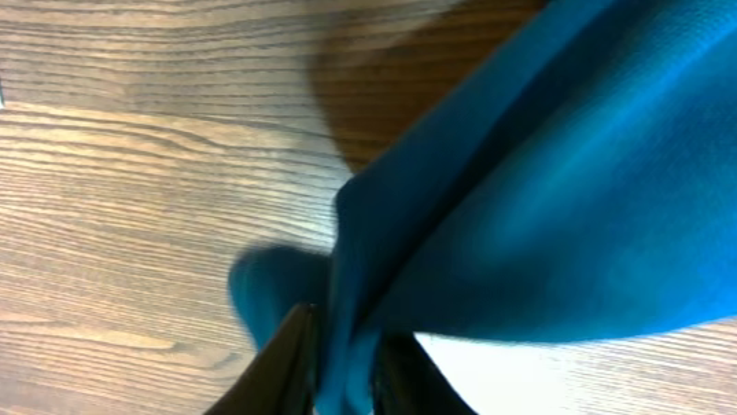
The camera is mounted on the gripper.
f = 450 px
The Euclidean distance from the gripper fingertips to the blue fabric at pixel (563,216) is 10.0 centimetres.
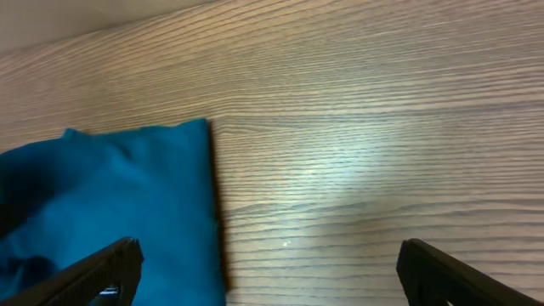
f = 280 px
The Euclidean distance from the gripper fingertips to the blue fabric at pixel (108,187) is 28.4 centimetres.
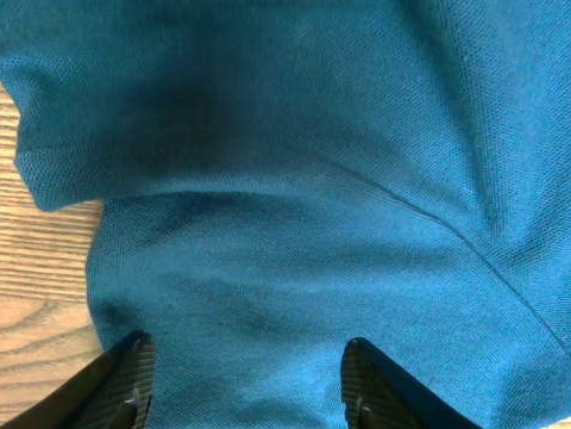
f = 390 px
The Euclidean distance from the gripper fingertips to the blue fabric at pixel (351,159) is 7.4 centimetres.
